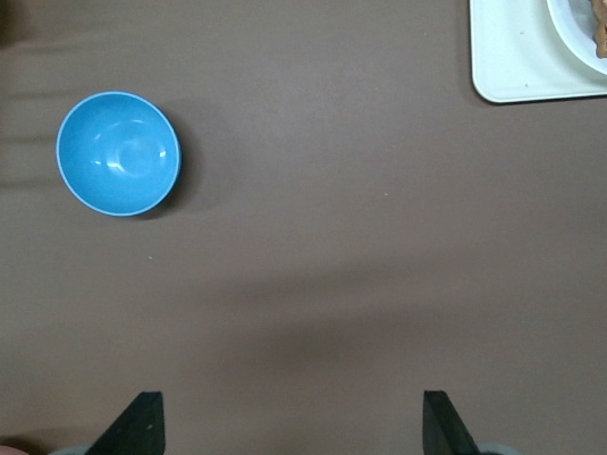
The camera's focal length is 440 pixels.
Point to the tray, then give the depth in meters.
(512, 52), 0.511 meters
Say the depth of the spot at pixel (300, 317).
0.557 meters
Please report the distance between the lens and the plate at (567, 3).
0.495 meters
how far away is the spot at pixel (17, 136) from the camera in this shot
0.544 meters
